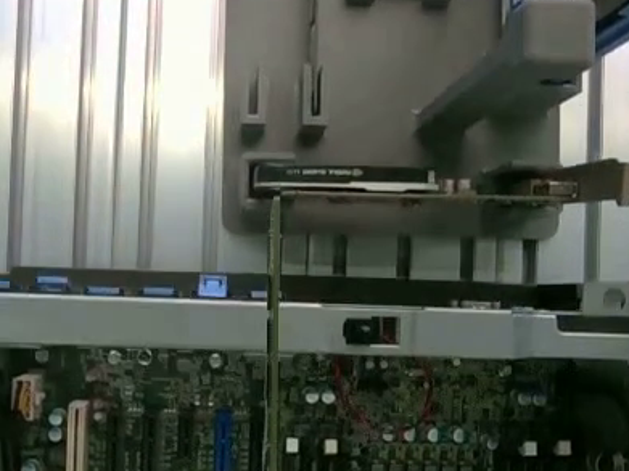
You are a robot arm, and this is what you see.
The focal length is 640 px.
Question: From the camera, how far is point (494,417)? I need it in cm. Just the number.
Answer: 38

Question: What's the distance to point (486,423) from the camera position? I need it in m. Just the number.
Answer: 0.38

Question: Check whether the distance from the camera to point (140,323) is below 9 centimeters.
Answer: nope

